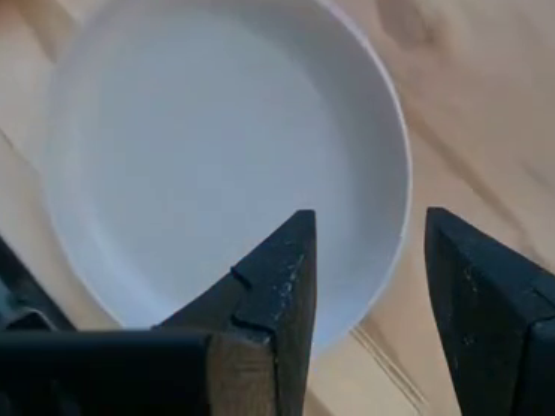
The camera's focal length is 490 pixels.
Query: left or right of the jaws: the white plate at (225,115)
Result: Left
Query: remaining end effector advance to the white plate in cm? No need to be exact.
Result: 13 cm
